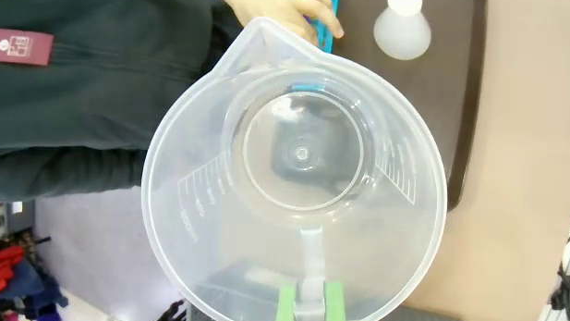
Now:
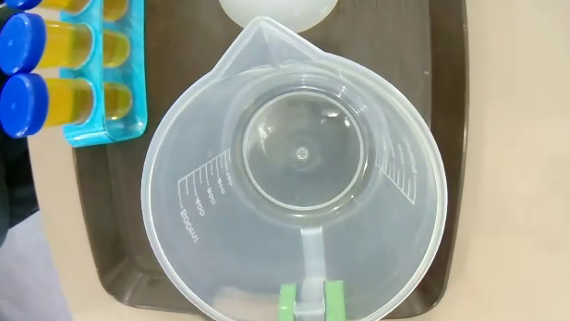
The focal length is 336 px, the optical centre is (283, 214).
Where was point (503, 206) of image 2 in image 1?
[496, 165]
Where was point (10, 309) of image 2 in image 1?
[69, 246]
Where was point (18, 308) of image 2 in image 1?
[77, 247]
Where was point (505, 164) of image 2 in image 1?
[499, 142]
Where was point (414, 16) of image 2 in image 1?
[459, 60]
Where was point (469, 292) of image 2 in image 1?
[475, 215]
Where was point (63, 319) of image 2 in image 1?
[121, 265]
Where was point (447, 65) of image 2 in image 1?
[470, 84]
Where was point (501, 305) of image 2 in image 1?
[495, 232]
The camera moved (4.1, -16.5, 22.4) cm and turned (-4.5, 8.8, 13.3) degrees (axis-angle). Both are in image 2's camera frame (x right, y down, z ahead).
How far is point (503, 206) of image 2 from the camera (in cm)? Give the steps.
Same point in image 1: (496, 165)
Lens distortion: too large to triangulate
Estimated depth ≈ 23.7 cm
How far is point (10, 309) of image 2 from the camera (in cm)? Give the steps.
Same point in image 1: (69, 246)
Lens distortion: too large to triangulate
Estimated depth ≈ 163.0 cm
